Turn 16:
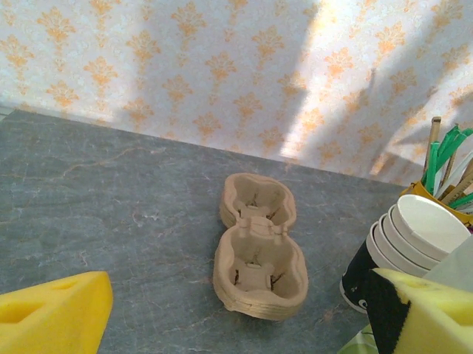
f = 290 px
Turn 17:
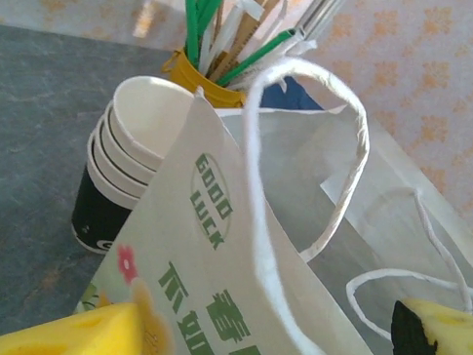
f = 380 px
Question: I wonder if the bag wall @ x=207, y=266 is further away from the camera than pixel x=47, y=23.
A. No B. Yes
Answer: A.

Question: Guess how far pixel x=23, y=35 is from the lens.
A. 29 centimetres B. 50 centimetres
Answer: B.

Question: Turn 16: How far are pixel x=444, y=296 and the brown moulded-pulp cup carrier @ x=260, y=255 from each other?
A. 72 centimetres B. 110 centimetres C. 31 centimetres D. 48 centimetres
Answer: C.

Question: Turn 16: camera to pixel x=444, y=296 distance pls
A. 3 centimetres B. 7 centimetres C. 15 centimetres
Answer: B.

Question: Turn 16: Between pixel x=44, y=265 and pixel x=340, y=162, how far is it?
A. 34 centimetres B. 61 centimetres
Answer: B.

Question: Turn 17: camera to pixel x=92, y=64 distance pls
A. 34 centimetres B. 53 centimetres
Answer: B.

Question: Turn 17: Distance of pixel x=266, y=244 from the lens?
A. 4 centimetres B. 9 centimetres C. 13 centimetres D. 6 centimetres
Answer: C.

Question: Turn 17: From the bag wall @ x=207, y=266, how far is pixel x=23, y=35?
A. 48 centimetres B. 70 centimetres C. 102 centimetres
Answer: A.

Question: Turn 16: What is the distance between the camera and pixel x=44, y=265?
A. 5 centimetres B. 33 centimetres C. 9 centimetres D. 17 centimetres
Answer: B.

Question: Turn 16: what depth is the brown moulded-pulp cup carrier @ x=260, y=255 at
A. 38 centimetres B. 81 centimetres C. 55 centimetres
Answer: A.

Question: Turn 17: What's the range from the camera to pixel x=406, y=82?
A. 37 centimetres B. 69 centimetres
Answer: B.

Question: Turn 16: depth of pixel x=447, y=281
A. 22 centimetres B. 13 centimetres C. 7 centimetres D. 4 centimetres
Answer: A.

